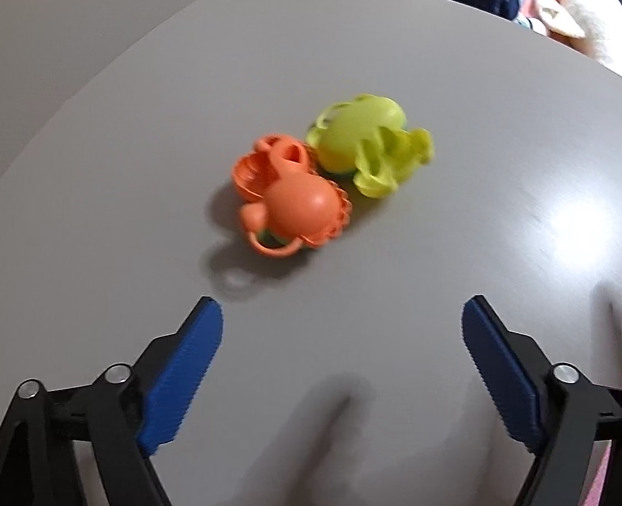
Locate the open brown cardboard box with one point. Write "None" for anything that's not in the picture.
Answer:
None
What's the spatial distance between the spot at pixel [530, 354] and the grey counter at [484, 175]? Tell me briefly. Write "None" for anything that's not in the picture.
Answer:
Looks like 143 mm.
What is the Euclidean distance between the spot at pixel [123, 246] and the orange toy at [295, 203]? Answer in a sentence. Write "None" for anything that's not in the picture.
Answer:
It's about 113 mm.
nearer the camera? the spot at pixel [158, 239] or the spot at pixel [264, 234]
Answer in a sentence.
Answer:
The spot at pixel [264, 234] is nearer.
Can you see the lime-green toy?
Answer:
Yep.
